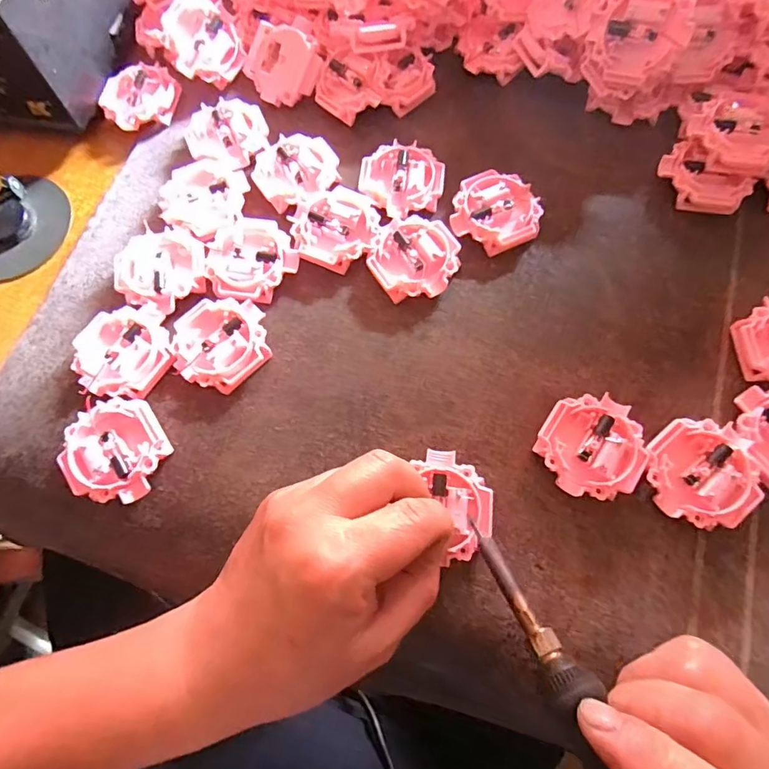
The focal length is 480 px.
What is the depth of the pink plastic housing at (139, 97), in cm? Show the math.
Endpoints: (99, 97), (179, 97)
Actual span ~ 5.7 cm
Span in pixels = 179 - 99 = 80 px
Depth = focal length * actual span / span in pixels = 480 * 5.7 / 80 = 34.2 cm
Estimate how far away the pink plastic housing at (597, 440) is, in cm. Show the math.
Endpoints: (532, 450), (647, 450)
Actual span ~ 6.0 cm
Span in pixels = 647 - 532 = 115 px
Depth = focal length * actual span / span in pixels = 480 * 6.0 / 115 = 25.0 cm
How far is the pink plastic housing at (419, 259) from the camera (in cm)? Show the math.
Endpoints: (366, 259), (460, 259)
Actual span ~ 5.7 cm
Span in pixels = 460 - 366 = 94 px
Depth = focal length * actual span / span in pixels = 480 * 5.7 / 94 = 29.1 cm
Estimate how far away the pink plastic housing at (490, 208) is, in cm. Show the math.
Endpoints: (451, 214), (542, 214)
Actual span ~ 5.7 cm
Span in pixels = 542 - 451 = 91 px
Depth = focal length * actual span / span in pixels = 480 * 5.7 / 91 = 30.1 cm
